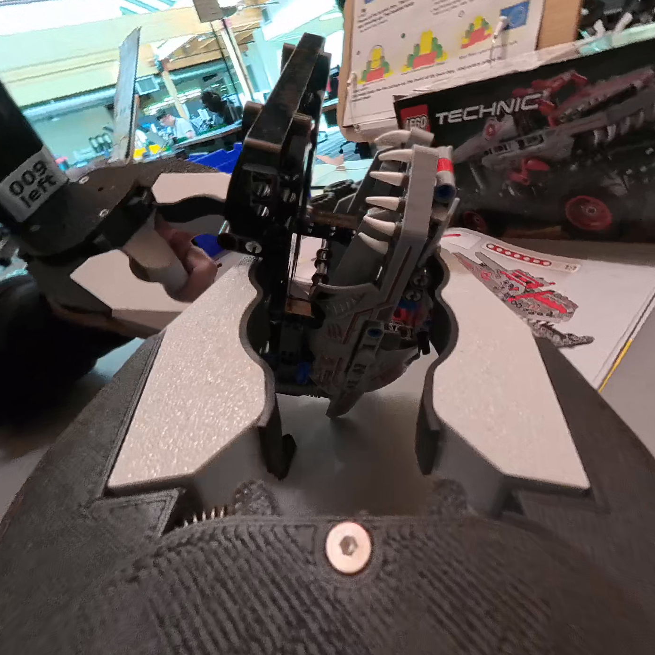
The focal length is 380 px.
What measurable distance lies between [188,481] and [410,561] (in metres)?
0.04

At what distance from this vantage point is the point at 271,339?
6.34 inches

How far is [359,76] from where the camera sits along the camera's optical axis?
51.4 cm

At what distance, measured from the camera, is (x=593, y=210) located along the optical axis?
278 mm

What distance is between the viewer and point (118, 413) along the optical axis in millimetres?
76

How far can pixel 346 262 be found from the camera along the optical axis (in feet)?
0.41

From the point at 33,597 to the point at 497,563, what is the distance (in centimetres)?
5.9

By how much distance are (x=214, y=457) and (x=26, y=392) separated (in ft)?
1.20

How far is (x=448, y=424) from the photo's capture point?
71 millimetres

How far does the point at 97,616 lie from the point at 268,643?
0.02m

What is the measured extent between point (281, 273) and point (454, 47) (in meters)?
0.44

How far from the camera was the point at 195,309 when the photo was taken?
10.0cm

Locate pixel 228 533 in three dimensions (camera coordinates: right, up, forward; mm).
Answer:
(-13, -27, 55)

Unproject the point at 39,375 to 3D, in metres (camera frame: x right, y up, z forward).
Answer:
(-0.237, -0.035, 0.336)

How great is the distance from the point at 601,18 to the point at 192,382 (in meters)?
2.04

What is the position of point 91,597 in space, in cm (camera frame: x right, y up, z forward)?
(-2.8, -3.1, 5.1)

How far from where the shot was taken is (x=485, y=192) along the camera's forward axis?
328 mm

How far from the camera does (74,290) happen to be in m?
0.20
